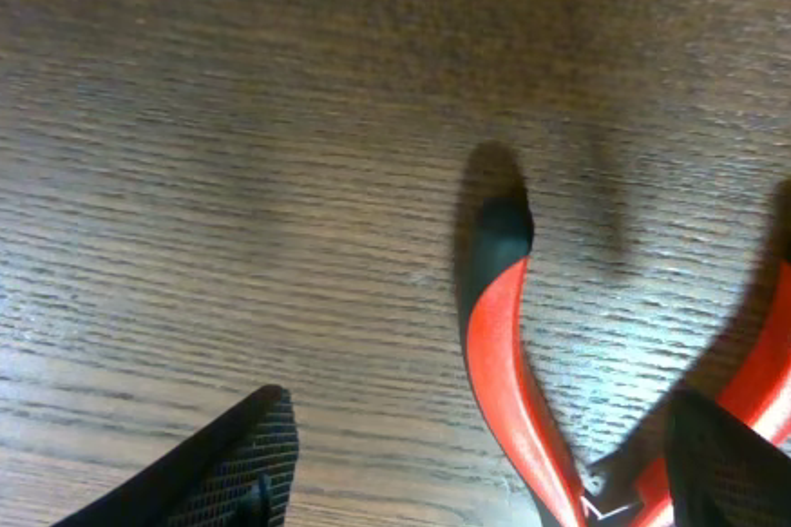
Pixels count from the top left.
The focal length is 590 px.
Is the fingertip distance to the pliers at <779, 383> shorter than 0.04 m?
nope
